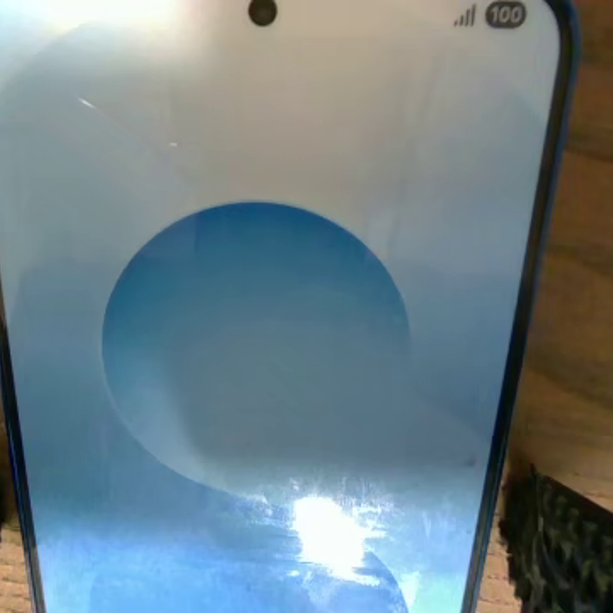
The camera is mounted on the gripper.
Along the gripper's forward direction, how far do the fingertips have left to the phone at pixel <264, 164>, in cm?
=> 0.5 centimeters
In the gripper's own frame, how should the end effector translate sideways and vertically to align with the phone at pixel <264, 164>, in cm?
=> right by 0.2 centimeters and up by 5.7 centimeters
